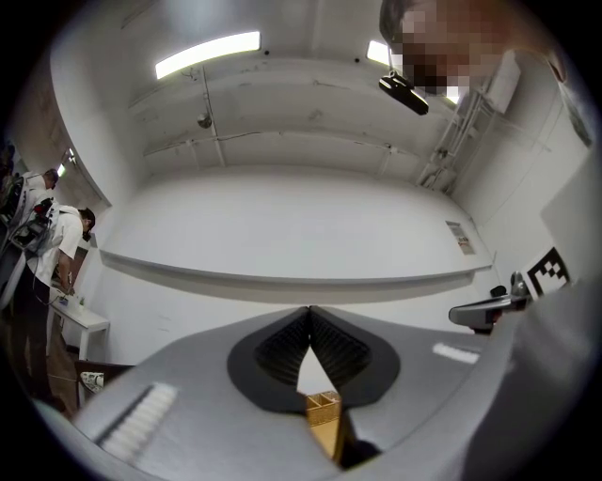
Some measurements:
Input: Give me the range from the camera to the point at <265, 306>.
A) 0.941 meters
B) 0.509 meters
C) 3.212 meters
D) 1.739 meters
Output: A) 0.941 meters
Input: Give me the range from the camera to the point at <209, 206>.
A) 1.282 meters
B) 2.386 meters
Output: A) 1.282 meters
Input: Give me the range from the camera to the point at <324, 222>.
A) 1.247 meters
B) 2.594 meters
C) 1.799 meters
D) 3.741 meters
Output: A) 1.247 meters
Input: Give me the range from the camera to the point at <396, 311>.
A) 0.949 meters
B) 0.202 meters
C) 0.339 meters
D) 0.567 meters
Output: A) 0.949 meters
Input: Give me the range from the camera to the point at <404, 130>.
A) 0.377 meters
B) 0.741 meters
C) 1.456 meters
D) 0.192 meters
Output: C) 1.456 meters
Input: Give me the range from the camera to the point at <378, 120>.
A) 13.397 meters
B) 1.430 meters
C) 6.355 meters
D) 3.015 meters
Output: B) 1.430 meters
